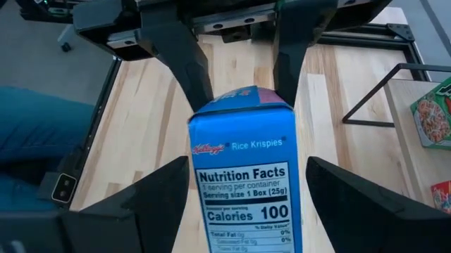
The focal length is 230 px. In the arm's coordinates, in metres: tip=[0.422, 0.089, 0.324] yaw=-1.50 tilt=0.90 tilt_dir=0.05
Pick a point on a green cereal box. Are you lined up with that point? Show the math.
Green cereal box: at (431, 109)
Where the gripper would land if it went straight down: (251, 166)
Offset right in the picture ≈ 0.272 m
Offset up in the picture ≈ 0.142 m
Picture right, in the arm's axes = (cos(yaw), sin(yaw)) = (cos(-1.50), sin(-1.50)) = (0.071, -0.997)
Picture up, in the arm's axes = (-sin(yaw), cos(yaw)) = (0.997, 0.071)
Move = offset right * picture right + offset up * picture up = 0.272 * (0.071, -0.997) + 0.142 * (0.997, 0.071) = (0.161, -0.261) m
Target = tip + move = (0.422, 0.089) + (0.161, -0.261) = (0.583, -0.172) m
Length of the move = sqrt(0.161^2 + (-0.261)^2) = 0.307 m
Lined up (within 0.02 m)? 0.307 >= 0.02, so no
